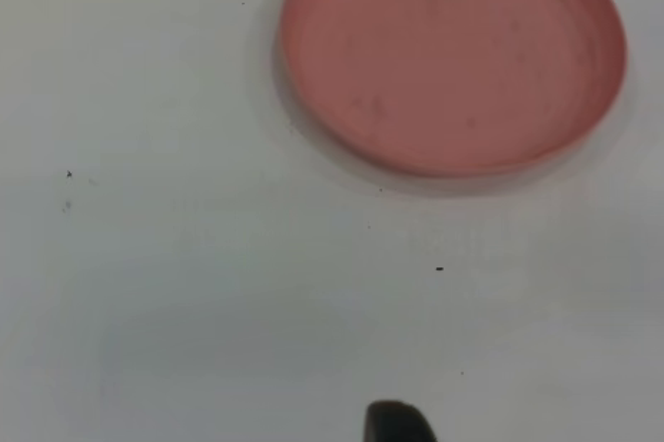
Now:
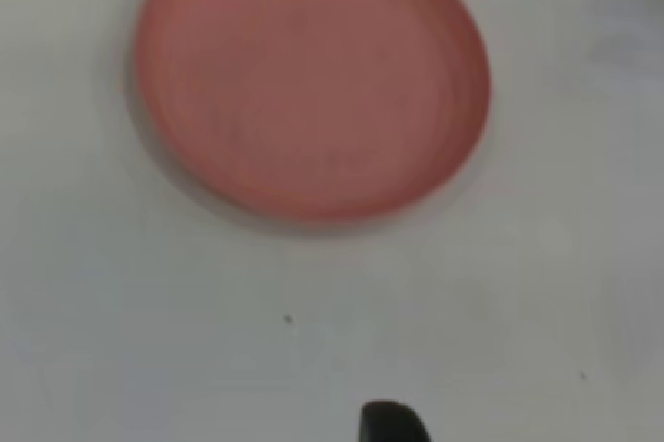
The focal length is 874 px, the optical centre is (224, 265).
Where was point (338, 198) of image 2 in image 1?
[480, 158]
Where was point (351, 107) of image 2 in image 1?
[487, 79]
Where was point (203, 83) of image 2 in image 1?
[345, 66]
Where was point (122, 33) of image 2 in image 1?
[268, 31]
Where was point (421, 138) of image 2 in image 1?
[559, 101]
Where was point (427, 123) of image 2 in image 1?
[564, 88]
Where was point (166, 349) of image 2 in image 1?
[322, 298]
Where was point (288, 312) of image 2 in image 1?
[437, 262]
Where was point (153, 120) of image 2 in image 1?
[300, 99]
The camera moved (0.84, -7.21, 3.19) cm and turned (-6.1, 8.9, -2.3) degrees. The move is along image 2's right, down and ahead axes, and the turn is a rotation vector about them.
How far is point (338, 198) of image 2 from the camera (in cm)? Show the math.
Match in image 1: (480, 158)
Lens distortion: small
Corrected for the turn = (480, 158) rotated by (6.1, -8.9, 2.3) degrees = (347, 75)
Parallax in y = 75 − 198 = -123 px
Pixels from centre = 75 − 265 = -190 px
Depth = (focal length × move down − pixels from centre × move ahead) ÷ parallax = (874 × (-7.21) − (-190) × 3.19) ÷ (-123) = (-6301.54 − (-606.1)) ÷ (-123) = -5695.44 ÷ (-123) = 46.3 cm
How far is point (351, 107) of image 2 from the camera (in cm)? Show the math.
Match in image 1: (487, 79)
Lens distortion: small
Corrected for the turn = (487, 79) rotated by (6.1, -8.9, 2.3) degrees = (358, -5)
Parallax in y = -5 − 107 = -112 px
Pixels from centre = -5 − 265 = -270 px
Depth = (focal length × move down − pixels from centre × move ahead) ÷ parallax = (874 × (-7.21) − (-270) × 3.19) ÷ (-112) = (-6301.54 − (-861.3)) ÷ (-112) = -5440.24 ÷ (-112) = 48.6 cm
